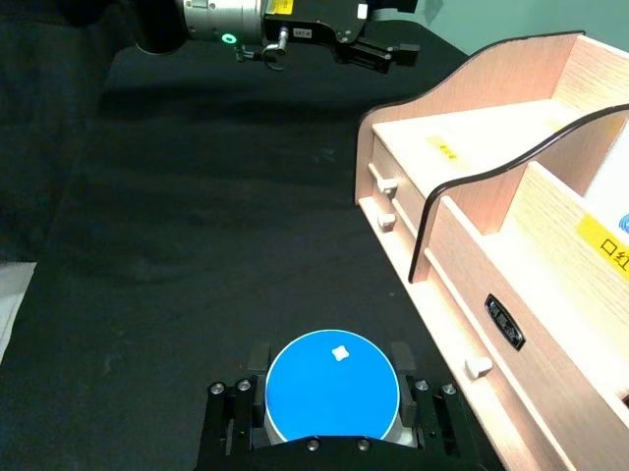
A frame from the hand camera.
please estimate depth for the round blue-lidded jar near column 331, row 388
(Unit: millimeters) 137
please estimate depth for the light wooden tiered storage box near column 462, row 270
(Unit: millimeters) 226
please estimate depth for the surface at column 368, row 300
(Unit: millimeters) 292
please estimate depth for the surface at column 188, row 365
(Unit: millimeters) 259
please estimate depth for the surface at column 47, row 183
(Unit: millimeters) 947
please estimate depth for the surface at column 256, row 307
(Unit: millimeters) 291
